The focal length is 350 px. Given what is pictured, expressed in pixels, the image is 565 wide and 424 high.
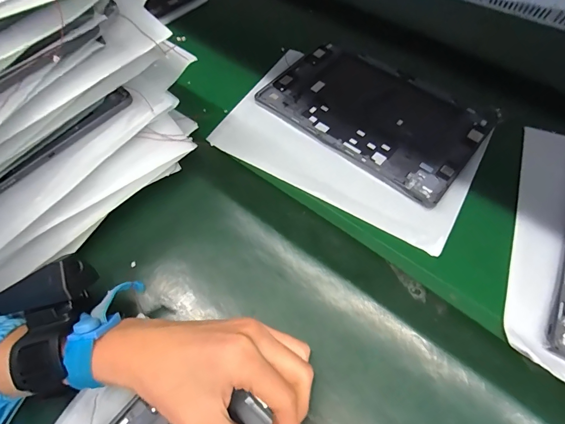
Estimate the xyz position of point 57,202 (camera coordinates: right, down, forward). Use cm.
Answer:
(-19.3, -0.8, 29.7)

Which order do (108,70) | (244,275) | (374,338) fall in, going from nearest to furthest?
(108,70)
(374,338)
(244,275)

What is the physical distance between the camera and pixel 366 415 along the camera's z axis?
10.80 inches

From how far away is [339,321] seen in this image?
1.005ft

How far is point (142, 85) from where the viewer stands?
328 millimetres

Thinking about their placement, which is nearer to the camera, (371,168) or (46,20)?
(46,20)

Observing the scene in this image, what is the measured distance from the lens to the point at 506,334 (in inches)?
11.77

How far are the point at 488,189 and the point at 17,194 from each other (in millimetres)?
451

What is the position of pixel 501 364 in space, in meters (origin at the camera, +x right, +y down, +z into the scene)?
(0.178, 0.124, 0.282)

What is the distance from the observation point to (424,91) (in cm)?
44.8

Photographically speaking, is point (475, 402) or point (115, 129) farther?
point (115, 129)

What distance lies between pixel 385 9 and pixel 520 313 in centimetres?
77.9

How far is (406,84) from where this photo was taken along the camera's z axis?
0.46 m

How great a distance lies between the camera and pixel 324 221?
1.155 feet

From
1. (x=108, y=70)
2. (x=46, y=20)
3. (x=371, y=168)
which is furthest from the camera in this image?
(x=371, y=168)

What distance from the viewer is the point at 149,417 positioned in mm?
273

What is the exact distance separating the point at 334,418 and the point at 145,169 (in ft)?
0.90

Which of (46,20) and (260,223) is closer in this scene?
(46,20)

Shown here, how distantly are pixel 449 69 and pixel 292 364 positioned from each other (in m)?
0.45

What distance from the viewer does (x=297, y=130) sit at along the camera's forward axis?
42.2cm

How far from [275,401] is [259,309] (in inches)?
4.07

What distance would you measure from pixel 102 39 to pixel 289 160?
0.21m

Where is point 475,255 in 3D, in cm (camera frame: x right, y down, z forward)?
(18.8, 4.2, 33.7)
